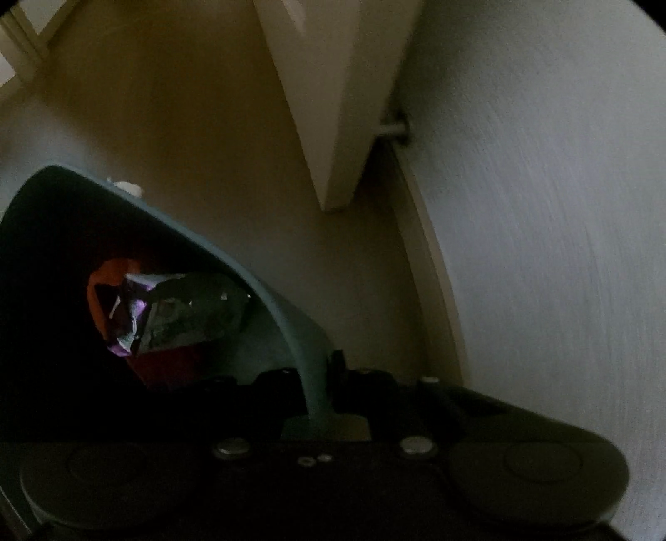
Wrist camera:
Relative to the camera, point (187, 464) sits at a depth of 1.8 inches.
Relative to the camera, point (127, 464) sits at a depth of 1.6 inches.
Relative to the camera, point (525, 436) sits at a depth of 2.3 inches.
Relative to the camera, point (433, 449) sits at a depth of 2.1 inches.
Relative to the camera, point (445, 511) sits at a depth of 1.5 inches.
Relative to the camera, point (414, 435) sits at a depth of 2.5 inches.
